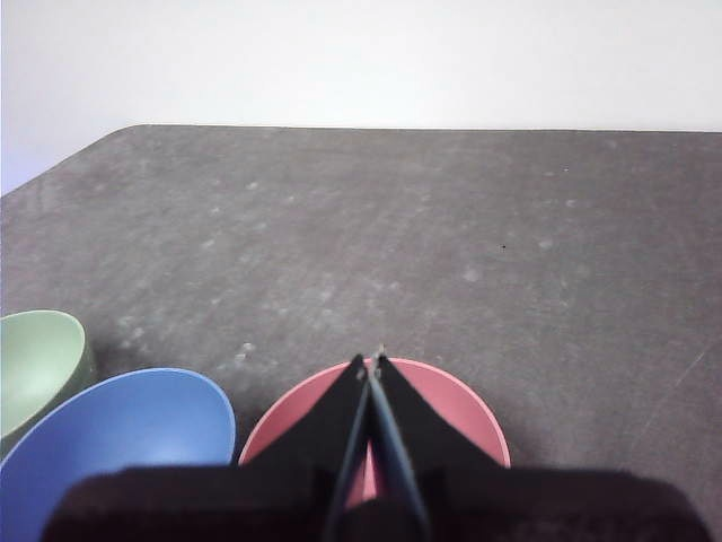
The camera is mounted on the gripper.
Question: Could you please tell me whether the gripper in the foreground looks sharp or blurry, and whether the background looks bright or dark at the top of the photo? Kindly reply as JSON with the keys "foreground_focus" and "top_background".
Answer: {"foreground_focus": "blurry", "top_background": "bright"}

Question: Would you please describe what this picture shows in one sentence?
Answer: A dark gripper is seen over a pink-red bowl, with a blue bowl and a pale green bowl to its left, on a dark grey surface in front of a white background.

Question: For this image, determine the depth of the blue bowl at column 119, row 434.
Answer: 36.9 cm

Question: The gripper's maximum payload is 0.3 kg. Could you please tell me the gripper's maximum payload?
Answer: The gripper's maximum payload is 0.3 kg.

